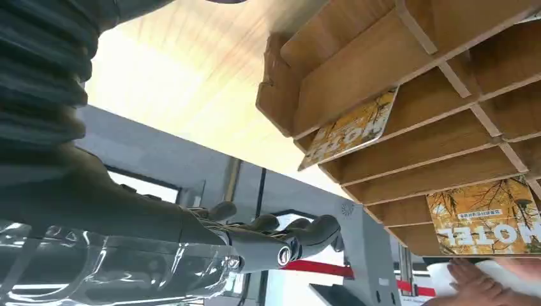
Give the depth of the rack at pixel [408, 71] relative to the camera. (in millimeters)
Its depth is about 121 mm.
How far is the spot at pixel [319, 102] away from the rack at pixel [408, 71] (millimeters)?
63 mm or so.
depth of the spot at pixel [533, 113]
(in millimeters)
The depth is 117 mm.
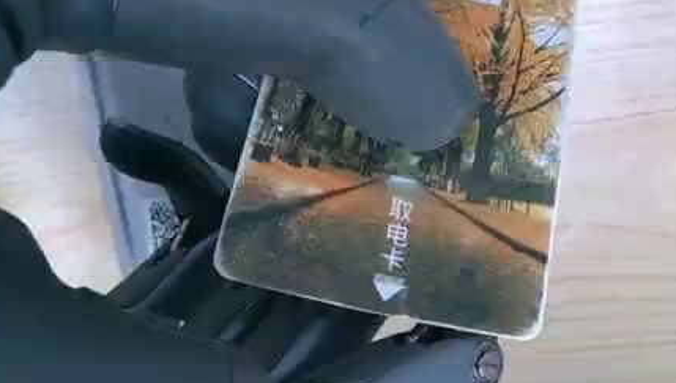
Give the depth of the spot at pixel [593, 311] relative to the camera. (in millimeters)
Its depth is about 209 mm.
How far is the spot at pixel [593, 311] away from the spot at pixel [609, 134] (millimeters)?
62 mm or so.
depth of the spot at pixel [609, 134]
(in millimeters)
The depth is 179 mm.
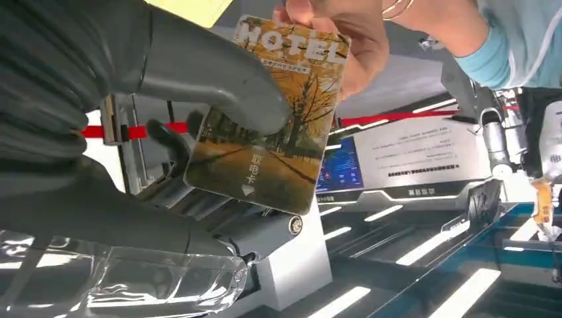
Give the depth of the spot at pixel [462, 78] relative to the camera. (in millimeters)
Its depth is about 3107 mm.
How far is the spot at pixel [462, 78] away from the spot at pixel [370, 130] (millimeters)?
5469 mm or so.
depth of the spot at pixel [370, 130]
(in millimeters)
The depth is 8534 mm.
